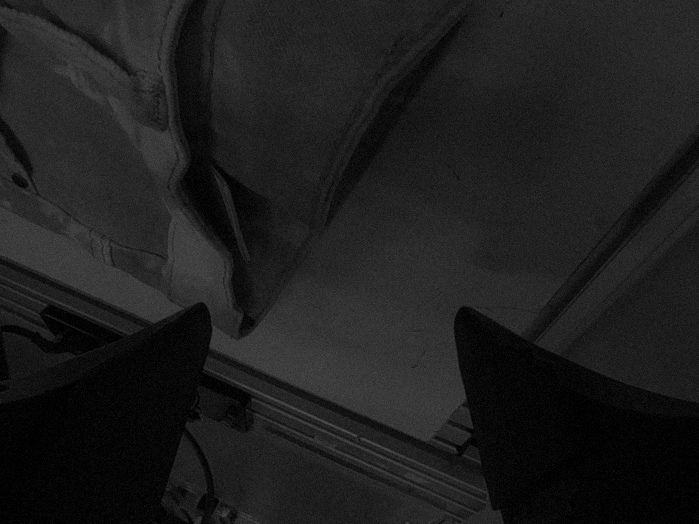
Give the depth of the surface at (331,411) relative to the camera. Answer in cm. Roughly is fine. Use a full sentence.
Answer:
Looking through the camera, the surface at (331,411) is about 32 cm away.
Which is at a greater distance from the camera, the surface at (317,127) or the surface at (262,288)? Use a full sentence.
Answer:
Between the surface at (317,127) and the surface at (262,288), the greater distance from the camera belongs to the surface at (262,288).
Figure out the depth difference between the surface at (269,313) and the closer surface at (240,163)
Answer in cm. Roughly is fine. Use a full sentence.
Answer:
Depth-wise, the surface at (269,313) exceeds the surface at (240,163) by 12 cm.
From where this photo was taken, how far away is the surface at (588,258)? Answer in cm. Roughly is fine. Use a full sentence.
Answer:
Seen from the camera, the surface at (588,258) lies at a depth of 14 cm.
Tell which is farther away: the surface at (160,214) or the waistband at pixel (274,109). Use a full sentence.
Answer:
Of the pair the surface at (160,214) and the waistband at pixel (274,109), the one farther out is the surface at (160,214).
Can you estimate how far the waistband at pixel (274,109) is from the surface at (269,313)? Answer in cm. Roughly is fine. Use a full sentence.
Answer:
The waistband at pixel (274,109) lies at a distance from the surface at (269,313) of about 16 cm.
